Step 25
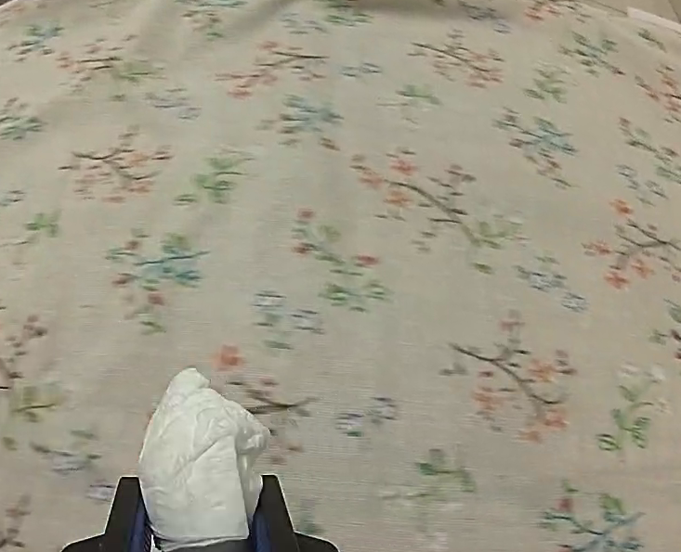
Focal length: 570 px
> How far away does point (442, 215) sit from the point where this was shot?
26.0 centimetres
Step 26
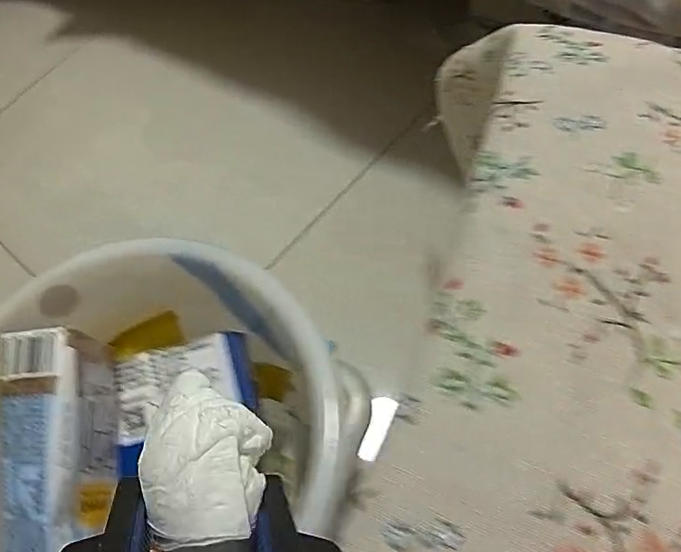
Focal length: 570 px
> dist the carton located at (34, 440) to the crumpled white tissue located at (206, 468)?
11.6 centimetres
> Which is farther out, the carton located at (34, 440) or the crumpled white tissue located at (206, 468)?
The carton
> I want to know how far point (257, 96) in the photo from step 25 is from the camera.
29.4 centimetres
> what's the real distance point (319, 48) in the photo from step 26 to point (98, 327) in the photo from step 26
65.0 centimetres
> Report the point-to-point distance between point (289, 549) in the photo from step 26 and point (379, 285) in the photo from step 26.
49.4 centimetres
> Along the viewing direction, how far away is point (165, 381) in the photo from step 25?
20.8 centimetres
